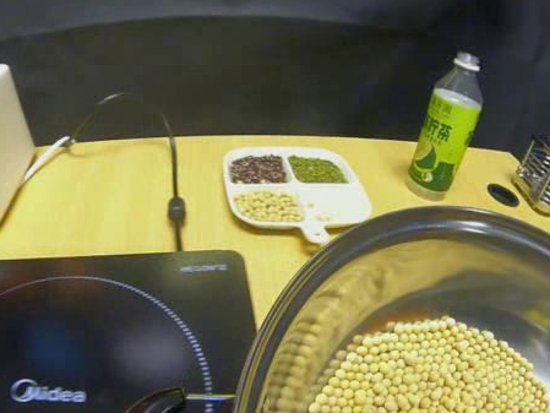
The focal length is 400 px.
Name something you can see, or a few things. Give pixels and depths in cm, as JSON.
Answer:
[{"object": "induction cooktop", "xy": [31, 349], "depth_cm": 19.1}]

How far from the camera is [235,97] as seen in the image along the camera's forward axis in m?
0.581

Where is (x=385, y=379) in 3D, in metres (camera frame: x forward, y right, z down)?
(0.187, 0.064, 0.101)

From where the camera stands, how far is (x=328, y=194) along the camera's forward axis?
1.399 feet

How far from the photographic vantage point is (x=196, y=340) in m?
0.220

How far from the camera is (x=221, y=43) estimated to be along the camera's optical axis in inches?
20.57

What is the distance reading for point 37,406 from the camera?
0.160 metres

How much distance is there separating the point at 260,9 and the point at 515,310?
20.34 inches

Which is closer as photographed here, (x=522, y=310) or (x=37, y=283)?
(x=522, y=310)

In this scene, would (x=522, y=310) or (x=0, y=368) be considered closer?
(x=0, y=368)

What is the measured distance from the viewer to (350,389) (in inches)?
7.10

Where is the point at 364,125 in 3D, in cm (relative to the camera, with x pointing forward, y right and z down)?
(66.4, 15.9, -16.2)

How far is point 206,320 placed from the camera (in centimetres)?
23.4

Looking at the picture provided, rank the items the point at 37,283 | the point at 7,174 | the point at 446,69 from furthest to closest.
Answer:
the point at 446,69 → the point at 7,174 → the point at 37,283

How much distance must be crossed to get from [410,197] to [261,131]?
27.9 cm

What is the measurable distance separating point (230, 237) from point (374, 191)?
189 mm

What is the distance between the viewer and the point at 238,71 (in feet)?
1.825

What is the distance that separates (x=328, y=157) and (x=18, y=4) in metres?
0.494
